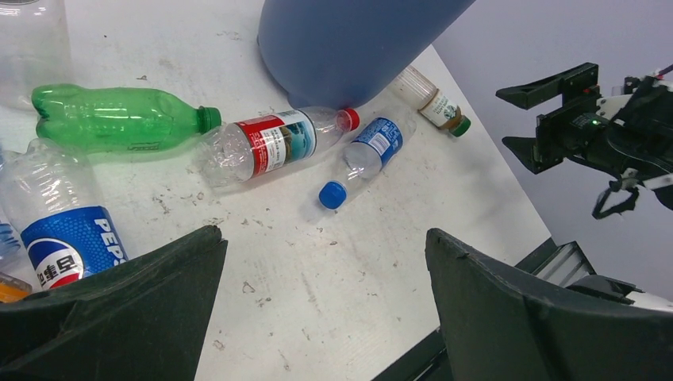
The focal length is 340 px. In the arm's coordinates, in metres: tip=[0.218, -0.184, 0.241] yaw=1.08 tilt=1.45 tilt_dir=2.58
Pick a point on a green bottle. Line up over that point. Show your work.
Green bottle: at (117, 119)
Spot straight below the gripper: (205, 322)
Offset right in the image ≈ -0.123 m
Offset up in the image ≈ 0.155 m
Image right, in the arm's axes = (cos(yaw), sin(yaw)) = (cos(1.08), sin(1.08)) = (0.471, 0.882)
Image up, in the arm's axes = (-sin(yaw), cos(yaw)) = (-0.882, 0.471)
Move = offset right · image right + offset up · image up = -0.123 · (0.471, 0.882) + 0.155 · (-0.882, 0.471) = (-0.195, -0.035) m
New position = tip + move = (0.218, -0.184) + (-0.195, -0.035) = (0.023, -0.219) m
Length of the move = √((-0.195)² + (-0.035)²) = 0.198 m
Lined up already (within 0.02 m)? 0.198 ≥ 0.02, so no
